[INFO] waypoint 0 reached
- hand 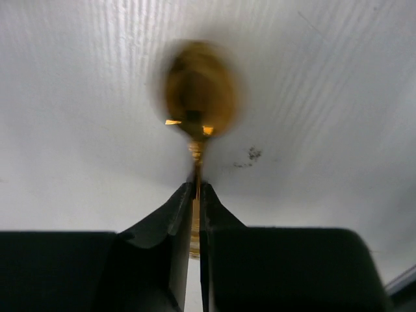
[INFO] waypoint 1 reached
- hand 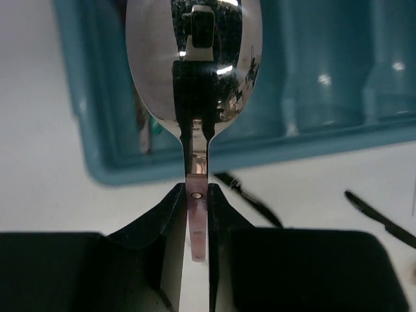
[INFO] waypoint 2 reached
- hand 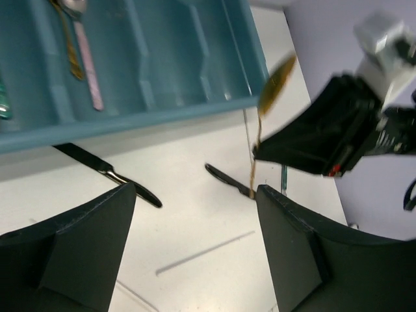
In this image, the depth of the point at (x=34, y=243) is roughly 6 centimetres.
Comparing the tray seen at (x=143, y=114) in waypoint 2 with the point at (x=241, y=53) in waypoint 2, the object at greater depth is the point at (x=241, y=53) in waypoint 2.
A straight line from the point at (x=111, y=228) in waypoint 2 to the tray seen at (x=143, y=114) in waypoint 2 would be 24 centimetres long.
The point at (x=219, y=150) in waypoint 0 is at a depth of 13 centimetres.
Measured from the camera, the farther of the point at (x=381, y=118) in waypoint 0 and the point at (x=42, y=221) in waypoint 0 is the point at (x=42, y=221) in waypoint 0.
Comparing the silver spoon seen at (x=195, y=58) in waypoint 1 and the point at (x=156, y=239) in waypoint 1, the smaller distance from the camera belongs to the point at (x=156, y=239) in waypoint 1.
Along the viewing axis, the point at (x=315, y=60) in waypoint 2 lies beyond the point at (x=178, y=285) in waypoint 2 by 36 centimetres.
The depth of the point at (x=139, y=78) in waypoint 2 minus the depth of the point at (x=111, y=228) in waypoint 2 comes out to 27 centimetres.
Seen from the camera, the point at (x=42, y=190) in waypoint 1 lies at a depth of 37 centimetres.
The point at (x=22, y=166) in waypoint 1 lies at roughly 36 centimetres from the camera.
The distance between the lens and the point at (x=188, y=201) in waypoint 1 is 13 centimetres.
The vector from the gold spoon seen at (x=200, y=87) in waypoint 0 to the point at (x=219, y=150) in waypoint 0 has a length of 3 centimetres.
